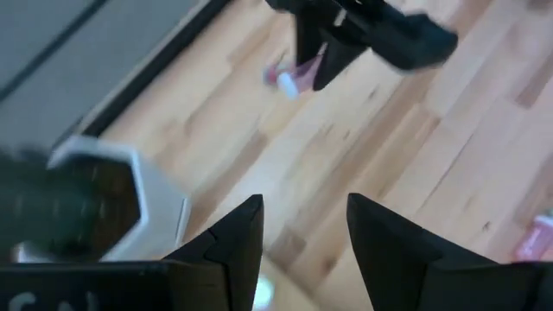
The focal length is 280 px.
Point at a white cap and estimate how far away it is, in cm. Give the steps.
Location: (287, 85)
Endpoints: (281, 73), (294, 99)
Span in pixels = √((294 − 281)² + (99 − 73)²) = 29 px
Actual span ≈ 2.7 cm
Distance = focal length × actual span ÷ span in pixels = 280 × 2.7 ÷ 29 = 26.1 cm
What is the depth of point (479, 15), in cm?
44.3
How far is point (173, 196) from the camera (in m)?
0.353
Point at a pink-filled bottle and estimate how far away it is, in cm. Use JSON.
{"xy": [534, 244], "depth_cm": 33.9}
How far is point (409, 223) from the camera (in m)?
0.078
